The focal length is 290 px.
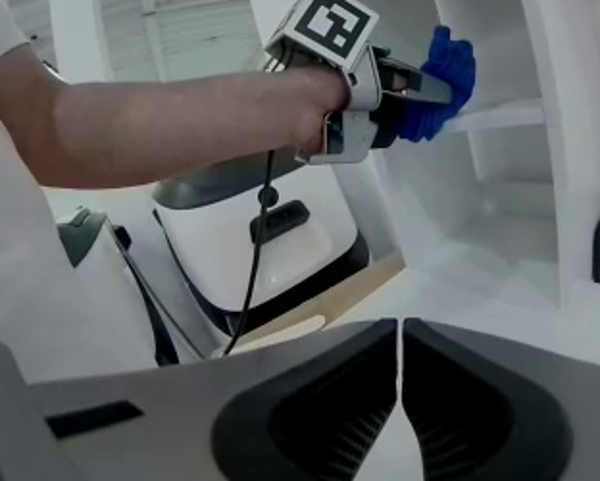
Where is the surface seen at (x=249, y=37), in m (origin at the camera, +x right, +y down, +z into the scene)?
(-0.768, -2.371, 3.140)

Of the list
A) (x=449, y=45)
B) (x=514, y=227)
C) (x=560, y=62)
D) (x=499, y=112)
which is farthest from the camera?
(x=514, y=227)

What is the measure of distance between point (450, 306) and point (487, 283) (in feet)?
0.215

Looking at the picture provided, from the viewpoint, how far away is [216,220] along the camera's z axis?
2.425 feet

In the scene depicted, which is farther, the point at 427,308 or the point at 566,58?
the point at 427,308

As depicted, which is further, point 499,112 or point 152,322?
point 152,322

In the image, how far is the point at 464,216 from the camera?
1.659 feet

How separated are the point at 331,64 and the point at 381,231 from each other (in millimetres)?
798

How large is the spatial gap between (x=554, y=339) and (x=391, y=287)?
26.9 centimetres

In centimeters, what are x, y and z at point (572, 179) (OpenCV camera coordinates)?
(24.0, -4.7, 18.2)

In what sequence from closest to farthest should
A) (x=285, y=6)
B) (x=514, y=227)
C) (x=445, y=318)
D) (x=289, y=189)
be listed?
(x=445, y=318)
(x=514, y=227)
(x=289, y=189)
(x=285, y=6)

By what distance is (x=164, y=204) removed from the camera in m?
0.800

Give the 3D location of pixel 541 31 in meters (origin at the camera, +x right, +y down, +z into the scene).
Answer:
(0.177, -0.161, 0.135)

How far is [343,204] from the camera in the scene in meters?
0.892

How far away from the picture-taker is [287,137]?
0.842 feet

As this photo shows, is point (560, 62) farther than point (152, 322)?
No

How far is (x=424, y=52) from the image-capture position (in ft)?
1.293

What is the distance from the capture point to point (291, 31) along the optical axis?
8.23 inches

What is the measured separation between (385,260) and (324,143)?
0.503m

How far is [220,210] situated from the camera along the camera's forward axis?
2.416 ft

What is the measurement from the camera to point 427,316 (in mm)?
378

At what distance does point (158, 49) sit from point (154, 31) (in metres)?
0.410

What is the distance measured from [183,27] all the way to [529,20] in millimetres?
3341
